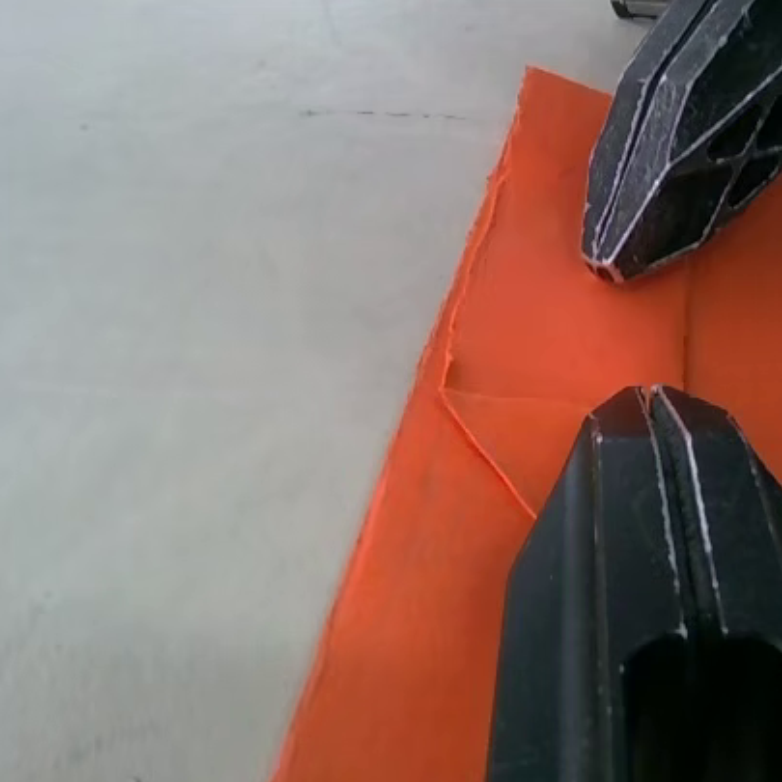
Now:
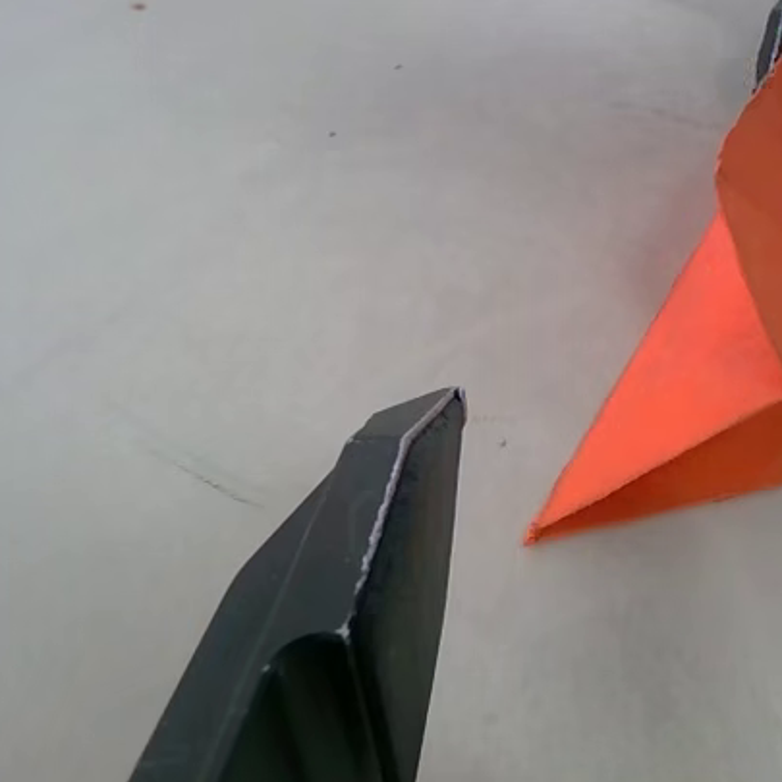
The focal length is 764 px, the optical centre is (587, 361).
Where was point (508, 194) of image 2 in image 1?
[147, 291]
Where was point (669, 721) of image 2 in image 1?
out of view
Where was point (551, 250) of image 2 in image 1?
[222, 366]
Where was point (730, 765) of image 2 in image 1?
out of view
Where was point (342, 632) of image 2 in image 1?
on the gripper
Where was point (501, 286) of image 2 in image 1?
[137, 455]
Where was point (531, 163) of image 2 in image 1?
[184, 232]
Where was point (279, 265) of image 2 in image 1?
out of view
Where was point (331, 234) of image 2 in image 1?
out of view
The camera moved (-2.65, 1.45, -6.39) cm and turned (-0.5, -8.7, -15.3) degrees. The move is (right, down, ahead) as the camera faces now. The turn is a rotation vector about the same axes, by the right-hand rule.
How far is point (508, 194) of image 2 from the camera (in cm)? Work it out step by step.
In image 1: (147, 291)
Lens distortion: small
With the camera's turn undone = (147, 291) rotated by (0.5, 8.7, 15.3) degrees = (320, 198)
Shift in x = 320 - 508 = -188 px
Pixels from centre = 320 - 587 = -267 px
Depth = (focal length * move right - pixels from centre * move ahead) / shift = (764 * (-2.65) - (-267) * (-6.39)) / (-188) = (-2024.6 - 1706.13) / (-188) = -3730.73 / (-188) = 19.8 cm
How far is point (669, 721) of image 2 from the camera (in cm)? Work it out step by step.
In image 1: out of view, so can't triangulate
Depth ≈ 12.0 cm
